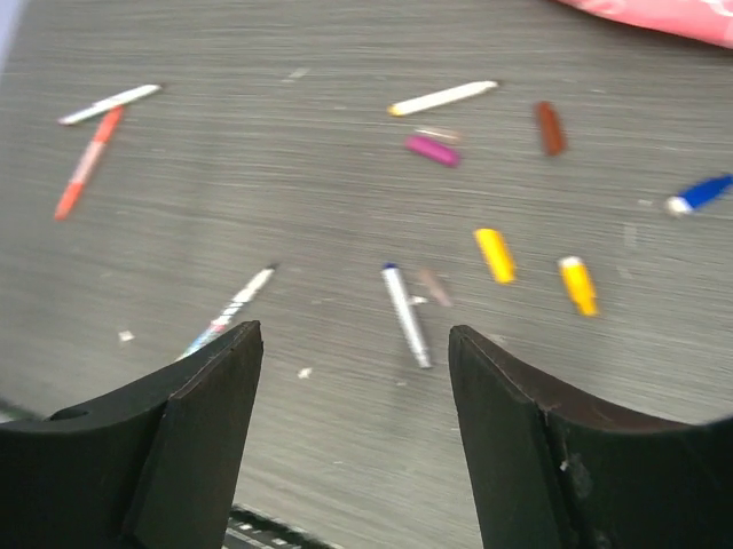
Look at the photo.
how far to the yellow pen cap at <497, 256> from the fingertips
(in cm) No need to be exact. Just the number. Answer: 20
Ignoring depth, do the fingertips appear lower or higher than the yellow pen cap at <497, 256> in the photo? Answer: lower
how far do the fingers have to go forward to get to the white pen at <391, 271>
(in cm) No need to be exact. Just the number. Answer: 14
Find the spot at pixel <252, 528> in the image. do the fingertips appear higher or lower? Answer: higher
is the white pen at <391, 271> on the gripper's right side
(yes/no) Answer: yes
